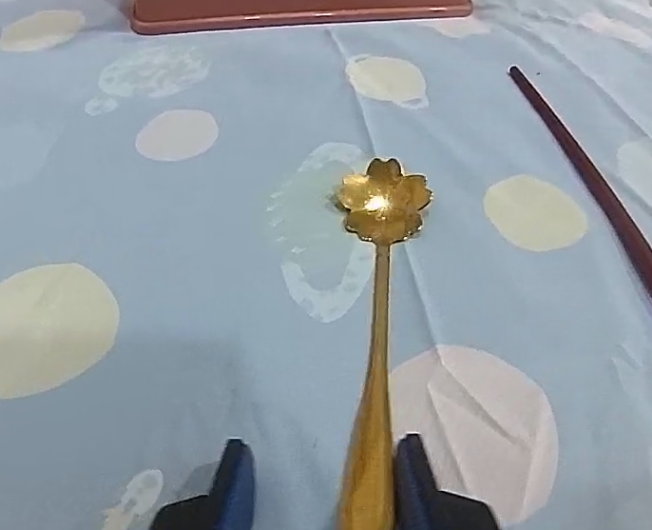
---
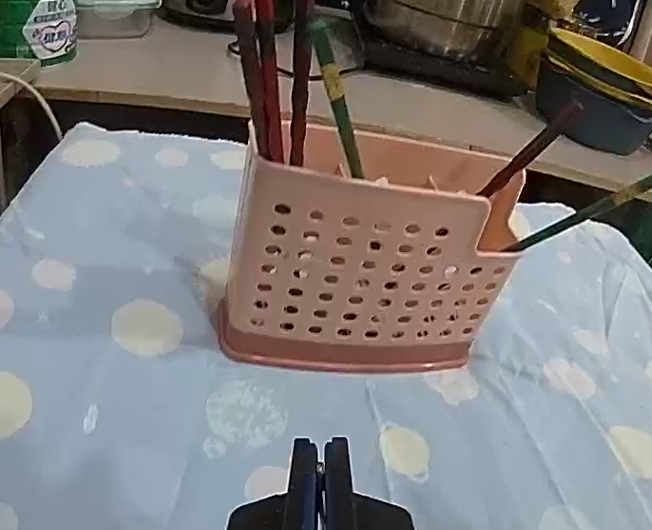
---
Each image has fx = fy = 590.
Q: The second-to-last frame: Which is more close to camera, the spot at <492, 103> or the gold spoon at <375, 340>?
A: The gold spoon at <375, 340>
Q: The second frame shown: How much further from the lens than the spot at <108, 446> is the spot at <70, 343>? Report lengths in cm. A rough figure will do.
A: 5 centimetres
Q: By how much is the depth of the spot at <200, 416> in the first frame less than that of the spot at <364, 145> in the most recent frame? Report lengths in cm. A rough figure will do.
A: 23 centimetres
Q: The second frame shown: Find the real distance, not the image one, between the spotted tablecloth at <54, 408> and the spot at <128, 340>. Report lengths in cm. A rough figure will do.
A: 7 centimetres
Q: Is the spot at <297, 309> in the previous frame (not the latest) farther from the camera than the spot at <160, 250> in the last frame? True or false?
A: False
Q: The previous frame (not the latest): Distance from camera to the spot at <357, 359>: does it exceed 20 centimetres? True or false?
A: False
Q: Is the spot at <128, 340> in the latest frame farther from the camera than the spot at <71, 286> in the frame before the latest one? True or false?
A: True
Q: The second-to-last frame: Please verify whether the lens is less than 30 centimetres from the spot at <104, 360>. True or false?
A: True
